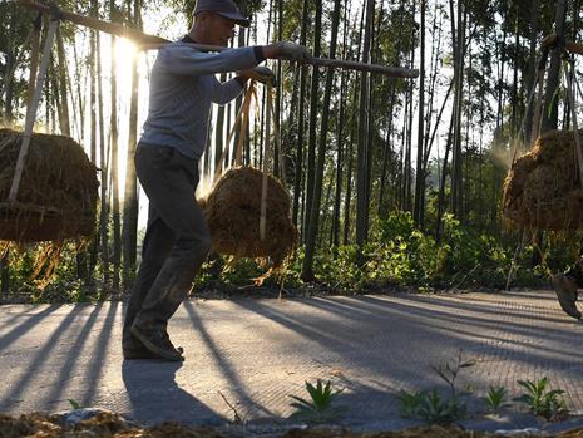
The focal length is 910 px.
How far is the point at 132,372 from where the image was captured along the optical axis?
4.62 metres

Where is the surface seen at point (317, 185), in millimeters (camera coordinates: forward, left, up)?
(13126, -383, 486)

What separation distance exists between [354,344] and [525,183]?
169cm

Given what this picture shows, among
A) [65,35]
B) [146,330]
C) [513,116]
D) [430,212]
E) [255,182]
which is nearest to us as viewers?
[146,330]

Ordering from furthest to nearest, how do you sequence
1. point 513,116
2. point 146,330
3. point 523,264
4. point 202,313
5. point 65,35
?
1. point 513,116
2. point 65,35
3. point 523,264
4. point 202,313
5. point 146,330

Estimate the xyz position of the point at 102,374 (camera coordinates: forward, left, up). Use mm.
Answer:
(4621, 917, -759)

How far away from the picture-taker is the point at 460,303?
8.53 meters

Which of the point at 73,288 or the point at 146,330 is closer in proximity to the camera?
the point at 146,330

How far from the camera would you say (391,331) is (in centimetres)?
605

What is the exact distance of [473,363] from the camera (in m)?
4.08

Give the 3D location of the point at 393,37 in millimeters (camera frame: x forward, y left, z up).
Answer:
(28295, -3176, 5701)

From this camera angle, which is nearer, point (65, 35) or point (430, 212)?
point (65, 35)

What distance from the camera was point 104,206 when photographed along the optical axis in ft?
54.5

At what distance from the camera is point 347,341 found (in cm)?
556

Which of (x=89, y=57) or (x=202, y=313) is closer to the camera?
(x=202, y=313)

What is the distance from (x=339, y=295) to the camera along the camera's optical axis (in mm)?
10385

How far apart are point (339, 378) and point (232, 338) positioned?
1985mm

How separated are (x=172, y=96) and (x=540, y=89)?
2.62m

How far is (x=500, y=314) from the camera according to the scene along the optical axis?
6.97 meters

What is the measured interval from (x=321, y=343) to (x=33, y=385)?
178cm

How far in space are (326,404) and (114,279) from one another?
33.2 ft

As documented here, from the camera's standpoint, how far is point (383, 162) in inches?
1396

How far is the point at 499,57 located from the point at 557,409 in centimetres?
2180
